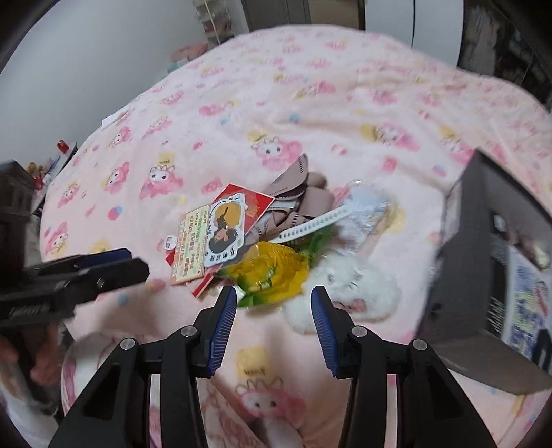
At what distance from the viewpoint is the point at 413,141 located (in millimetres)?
270

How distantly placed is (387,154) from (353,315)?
0.773ft

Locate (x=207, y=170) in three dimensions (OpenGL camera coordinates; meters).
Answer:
(-0.097, 0.096, -0.290)

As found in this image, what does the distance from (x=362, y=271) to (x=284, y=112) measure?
31.0cm

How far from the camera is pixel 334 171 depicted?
26.8 cm

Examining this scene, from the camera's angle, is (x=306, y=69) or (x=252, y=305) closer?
(x=252, y=305)

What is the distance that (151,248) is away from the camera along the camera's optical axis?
0.812 feet

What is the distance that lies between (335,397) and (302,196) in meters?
0.201

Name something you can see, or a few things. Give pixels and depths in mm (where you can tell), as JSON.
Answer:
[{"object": "white fluffy toy", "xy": [352, 286], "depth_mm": 156}, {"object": "yellow-green plastic packet", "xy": [272, 272], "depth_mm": 176}, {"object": "white strip", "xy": [311, 224], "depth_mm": 191}, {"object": "dark box container", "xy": [483, 269]}, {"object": "red card packet", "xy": [257, 202], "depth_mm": 230}, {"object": "pink blanket", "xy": [311, 103], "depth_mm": 327}]

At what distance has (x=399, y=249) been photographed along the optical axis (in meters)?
0.199

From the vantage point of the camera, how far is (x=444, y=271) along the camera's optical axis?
16.0cm

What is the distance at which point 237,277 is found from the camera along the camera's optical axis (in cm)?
18.4

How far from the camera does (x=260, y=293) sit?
0.569 ft

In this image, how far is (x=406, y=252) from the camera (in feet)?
0.640

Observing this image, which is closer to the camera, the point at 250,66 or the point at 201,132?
the point at 201,132

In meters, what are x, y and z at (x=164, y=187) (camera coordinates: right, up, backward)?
(-0.167, 0.074, -0.288)

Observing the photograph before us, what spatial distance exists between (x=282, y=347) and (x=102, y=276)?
0.497 feet

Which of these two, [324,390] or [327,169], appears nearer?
[324,390]
